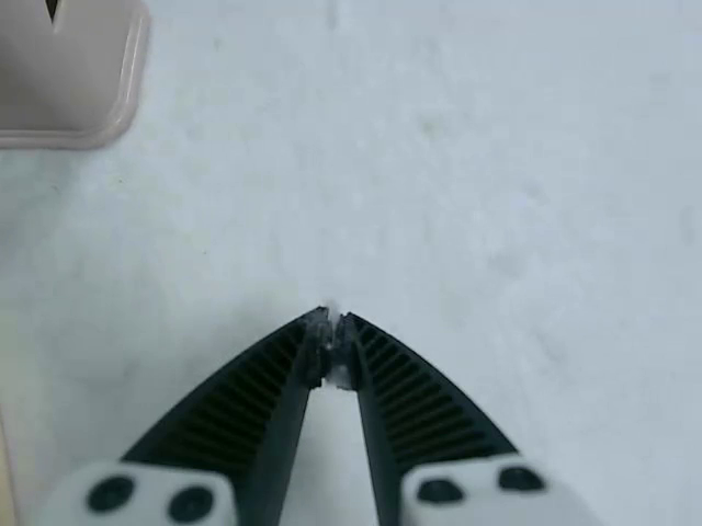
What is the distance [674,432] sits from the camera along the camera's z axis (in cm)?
15.3

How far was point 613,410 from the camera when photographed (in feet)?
0.510

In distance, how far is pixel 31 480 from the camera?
158mm

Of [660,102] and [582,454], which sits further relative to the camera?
[660,102]

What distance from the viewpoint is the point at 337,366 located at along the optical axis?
0.128 metres

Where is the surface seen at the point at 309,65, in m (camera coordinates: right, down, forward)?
(-0.020, -0.079, 0.197)

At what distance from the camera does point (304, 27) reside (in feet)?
0.665

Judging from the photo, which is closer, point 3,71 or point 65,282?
point 3,71

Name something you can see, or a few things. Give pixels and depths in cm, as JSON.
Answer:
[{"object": "basket", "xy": [66, 82], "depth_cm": 16.3}]

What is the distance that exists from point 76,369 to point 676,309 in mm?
201

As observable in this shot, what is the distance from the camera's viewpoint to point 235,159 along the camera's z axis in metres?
0.188

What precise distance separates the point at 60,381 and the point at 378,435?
12.8 cm

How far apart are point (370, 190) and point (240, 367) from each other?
0.305 feet

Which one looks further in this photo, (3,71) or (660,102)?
(660,102)

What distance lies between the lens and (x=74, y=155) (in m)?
0.188

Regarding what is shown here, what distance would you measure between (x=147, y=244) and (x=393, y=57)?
11.8 cm

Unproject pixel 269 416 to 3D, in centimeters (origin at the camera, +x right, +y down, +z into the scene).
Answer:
(-1.7, 2.9, 9.4)

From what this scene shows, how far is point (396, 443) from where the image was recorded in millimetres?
89
